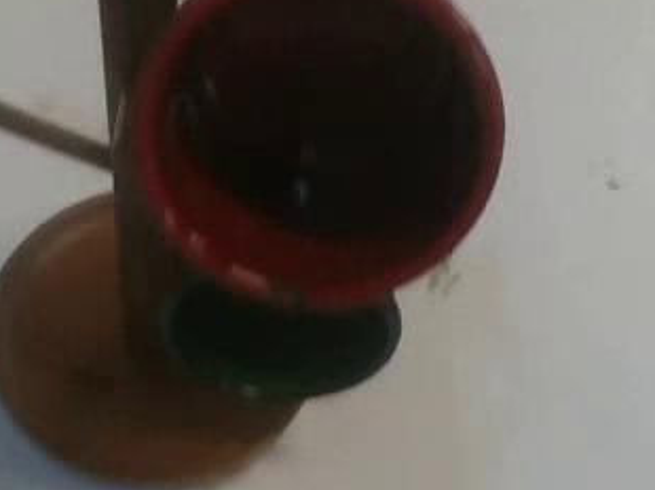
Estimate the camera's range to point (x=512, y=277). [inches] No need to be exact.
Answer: approximately 25 inches
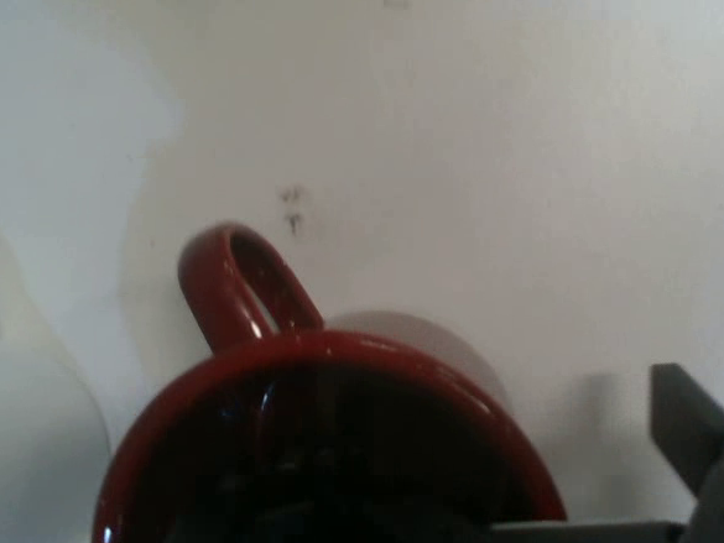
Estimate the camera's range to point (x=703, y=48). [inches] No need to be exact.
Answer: approximately 9 inches
